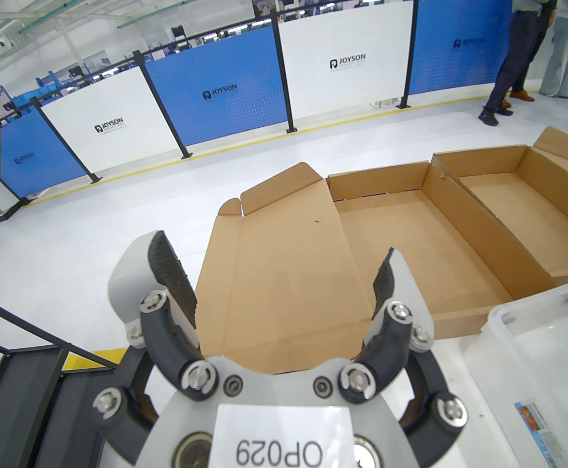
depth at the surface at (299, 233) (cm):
37
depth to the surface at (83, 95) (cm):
222
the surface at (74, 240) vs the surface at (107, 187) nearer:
surface at (74, 240)
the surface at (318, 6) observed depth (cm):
192
